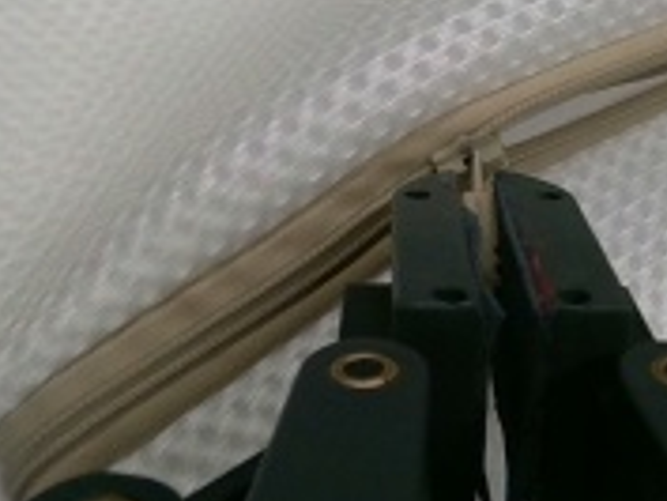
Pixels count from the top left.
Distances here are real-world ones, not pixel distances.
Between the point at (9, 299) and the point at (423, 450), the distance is 65mm.
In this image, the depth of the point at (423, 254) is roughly 84mm.
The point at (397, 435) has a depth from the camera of 64mm.
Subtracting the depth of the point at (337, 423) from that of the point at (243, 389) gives 35mm.
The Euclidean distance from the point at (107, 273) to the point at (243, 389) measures 21mm.
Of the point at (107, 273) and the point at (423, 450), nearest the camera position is the point at (423, 450).
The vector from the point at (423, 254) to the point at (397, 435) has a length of 25mm.
